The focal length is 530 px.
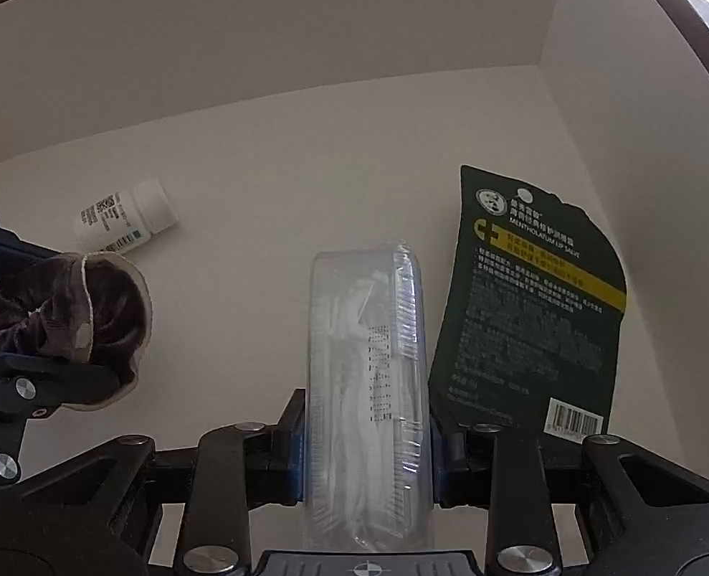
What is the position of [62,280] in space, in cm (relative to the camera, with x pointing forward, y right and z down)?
(15.6, -9.5, -0.2)

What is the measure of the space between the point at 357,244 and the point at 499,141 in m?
0.093

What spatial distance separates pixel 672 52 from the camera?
15.7 centimetres

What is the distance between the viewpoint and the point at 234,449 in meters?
0.089

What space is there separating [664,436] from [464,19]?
22.0 cm

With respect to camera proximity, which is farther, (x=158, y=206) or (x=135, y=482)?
(x=158, y=206)

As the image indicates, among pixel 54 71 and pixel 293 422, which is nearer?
pixel 293 422

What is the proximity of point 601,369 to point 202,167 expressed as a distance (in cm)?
21.0

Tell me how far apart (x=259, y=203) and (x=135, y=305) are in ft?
0.301

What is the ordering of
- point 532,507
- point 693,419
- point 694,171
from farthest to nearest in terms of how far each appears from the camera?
point 693,419
point 694,171
point 532,507

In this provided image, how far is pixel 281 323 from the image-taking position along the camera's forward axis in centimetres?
22.4

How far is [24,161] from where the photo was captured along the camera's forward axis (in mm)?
271

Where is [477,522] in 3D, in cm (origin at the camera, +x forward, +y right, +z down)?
(18.3, 4.6, 8.8)

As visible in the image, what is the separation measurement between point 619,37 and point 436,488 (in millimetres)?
197

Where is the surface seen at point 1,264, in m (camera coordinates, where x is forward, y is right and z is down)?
(0.155, -0.122, -0.007)

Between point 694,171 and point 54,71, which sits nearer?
point 694,171

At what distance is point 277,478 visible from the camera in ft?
0.311

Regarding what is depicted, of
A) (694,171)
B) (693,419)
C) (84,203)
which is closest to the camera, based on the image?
(694,171)

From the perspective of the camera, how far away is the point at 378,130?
0.865ft

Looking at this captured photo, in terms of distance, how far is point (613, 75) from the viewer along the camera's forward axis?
0.669 feet

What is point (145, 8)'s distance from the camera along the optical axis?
0.684 ft

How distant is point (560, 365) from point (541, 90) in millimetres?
162

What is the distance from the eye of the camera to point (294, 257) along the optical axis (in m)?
0.236
